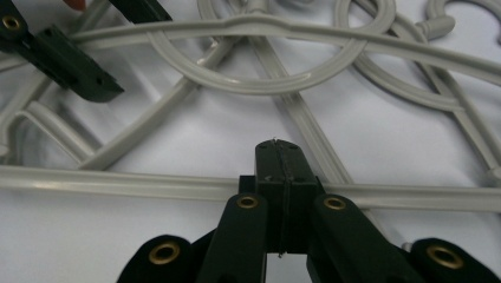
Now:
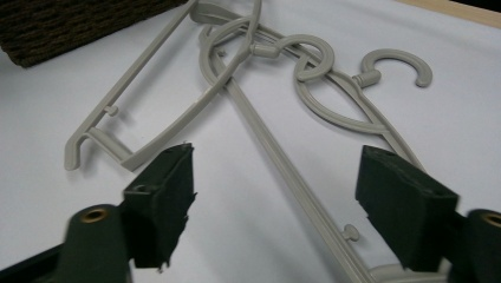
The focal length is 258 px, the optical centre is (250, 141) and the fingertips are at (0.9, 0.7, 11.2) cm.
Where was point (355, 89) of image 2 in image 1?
[419, 41]
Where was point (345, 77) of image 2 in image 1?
[406, 23]
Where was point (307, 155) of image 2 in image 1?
[352, 133]
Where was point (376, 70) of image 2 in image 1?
[448, 16]
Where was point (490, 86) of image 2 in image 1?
out of view
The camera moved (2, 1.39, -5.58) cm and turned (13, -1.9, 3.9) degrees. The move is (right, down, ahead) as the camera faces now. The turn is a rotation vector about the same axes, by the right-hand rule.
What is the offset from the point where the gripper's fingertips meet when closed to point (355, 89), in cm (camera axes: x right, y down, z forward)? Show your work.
Same point in image 1: (419, 41)
Lens distortion: small
Without the rotation = (419, 41) rotated by (-13, 1.9, -3.9) degrees = (415, 92)
Parallax in x = 415 − 355 = 60 px
Pixels from centre = 415 − 250 = 165 px
Depth = (focal length × move right − pixels from centre × move ahead) ÷ parallax = (258 × 2 − 165 × (-5.58)) ÷ 60 = (516 − (-920.7)) ÷ 60 = 1436.7 ÷ 60 = 23.9 cm
Right of the camera = (x − centre x) × depth ÷ focal length = (355 − 250) × 23.9 ÷ 258 = 9.7 cm
Down from the camera = (y − centre y) × depth ÷ focal length = (89 − 141) × 23.9 ÷ 258 = -4.8 cm
Offset = (right, down, depth) − fingertips = (9.7, -4.8, 23.9) − (0.9, 0.7, 11.2) = (8.8, -5.5, 12.7) cm
Would the fingertips close on that exact spot? no
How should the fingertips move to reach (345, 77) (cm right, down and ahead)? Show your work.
Same point in image 1: (406, 23)
Lens distortion: small
Without the rotation = (406, 23) rotated by (-13, 1.9, -3.9) degrees = (399, 77)
Parallax in x = 399 − 345 = 54 px
Pixels from centre = 399 − 250 = 149 px
Depth = (focal length × move right − pixels from centre × move ahead) ÷ parallax = (258 × 2 − 149 × (-5.58)) ÷ 54 = (516 − (-831.42)) ÷ 54 = 1347.42 ÷ 54 = 25.0 cm
Right of the camera = (x − centre x) × depth ÷ focal length = (345 − 250) × 25.0 ÷ 258 = 9.2 cm
Down from the camera = (y − centre y) × depth ÷ focal length = (77 − 141) × 25.0 ÷ 258 = -6.2 cm
Offset = (right, down, depth) − fingertips = (9.2, -6.2, 25.0) − (0.9, 0.7, 11.2) = (8.3, -6.9, 13.8) cm
Would the fingertips close on that exact spot? no
